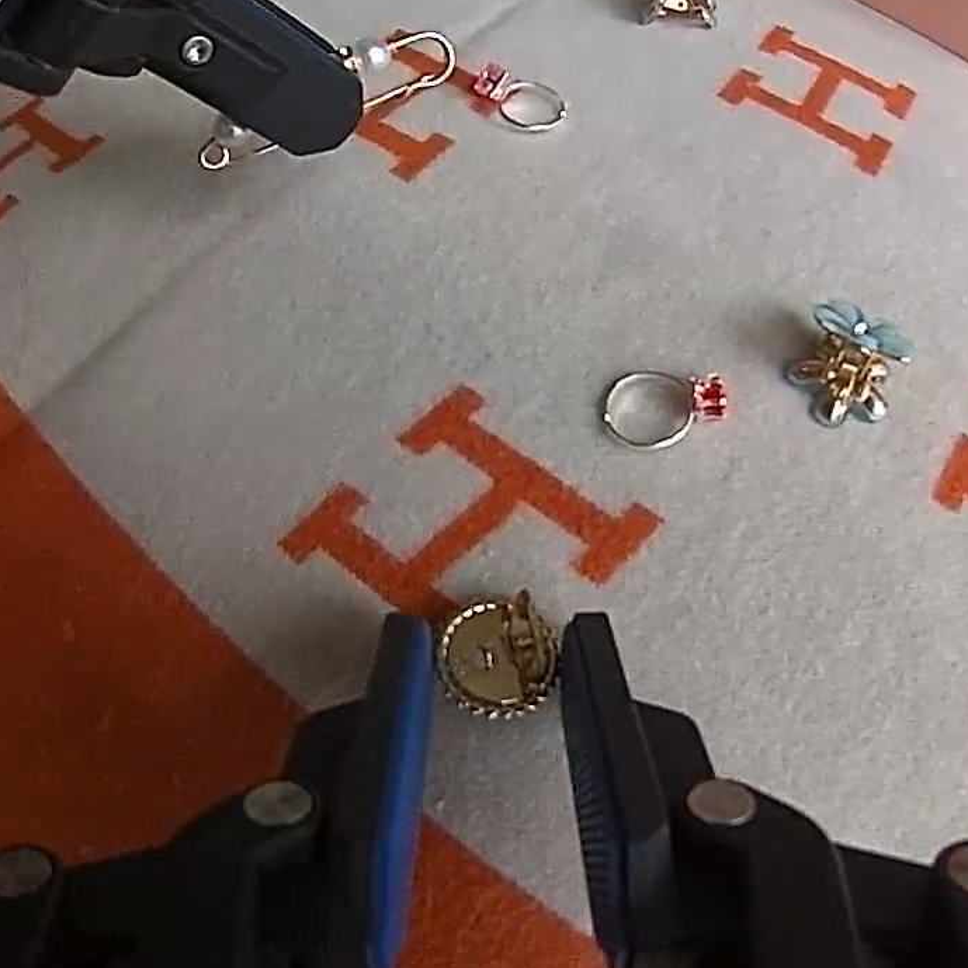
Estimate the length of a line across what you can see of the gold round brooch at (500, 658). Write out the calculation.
Actual size ~ 1.9 cm
Edge pixels: (490, 599), (510, 716)
Apparent size = sqrt((510 - 490)**2 + (716 - 599)**2) = 119 px
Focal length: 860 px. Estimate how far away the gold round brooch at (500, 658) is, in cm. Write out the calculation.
Depth = focal length * actual size / apparent size = 860 * 1.9 / 119 = 13.7 cm
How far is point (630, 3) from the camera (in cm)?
22.7
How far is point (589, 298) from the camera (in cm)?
17.0
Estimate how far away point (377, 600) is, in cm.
13.9
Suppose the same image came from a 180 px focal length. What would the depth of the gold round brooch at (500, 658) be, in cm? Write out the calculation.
Depth = focal length * actual size / apparent size = 180 * 1.9 / 119 = 2.9 cm
